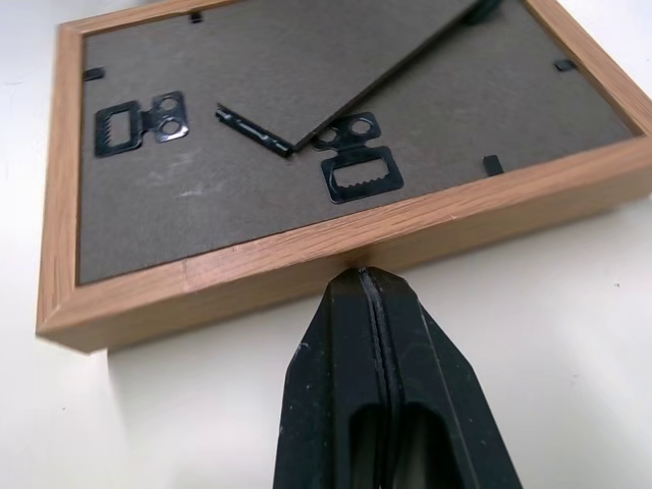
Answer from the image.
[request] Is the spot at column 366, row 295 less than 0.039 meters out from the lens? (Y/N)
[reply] N.
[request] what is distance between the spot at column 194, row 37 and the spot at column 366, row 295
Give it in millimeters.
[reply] 117 millimeters.
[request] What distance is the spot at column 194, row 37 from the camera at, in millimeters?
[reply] 139 millimeters.
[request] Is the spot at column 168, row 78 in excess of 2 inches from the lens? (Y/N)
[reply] Y.
